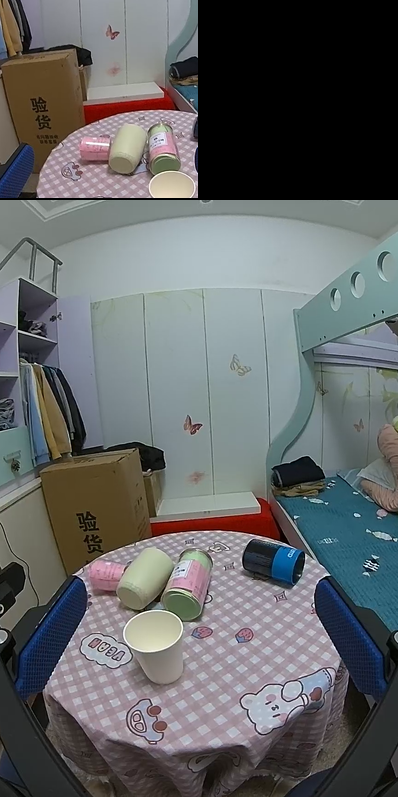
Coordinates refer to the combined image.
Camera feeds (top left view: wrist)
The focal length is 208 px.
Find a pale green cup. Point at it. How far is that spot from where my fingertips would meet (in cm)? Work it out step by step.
Where the fingertips would meet: pixel (113, 140), depth ≈ 13.1 cm
Pale green cup: pixel (127, 153), depth ≈ 42.6 cm
Forward = object depth − fingertip depth = 42.6 − 13.1 = 29.5 cm
Right of the fingertips ≈ 2.9 cm
Down from the fingertips ≈ 10.8 cm
Straight-line distance = √(forward² + right² + down²) = √(29.5² + 2.9² + 10.8²) = 31.5 cm
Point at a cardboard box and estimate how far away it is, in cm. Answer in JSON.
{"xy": [43, 103], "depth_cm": 123.7}
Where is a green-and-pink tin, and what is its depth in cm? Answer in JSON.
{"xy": [162, 151], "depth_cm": 41.4}
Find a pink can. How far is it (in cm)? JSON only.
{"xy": [94, 148], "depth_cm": 47.4}
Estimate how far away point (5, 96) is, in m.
1.22
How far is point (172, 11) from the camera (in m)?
1.82
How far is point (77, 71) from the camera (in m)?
1.42
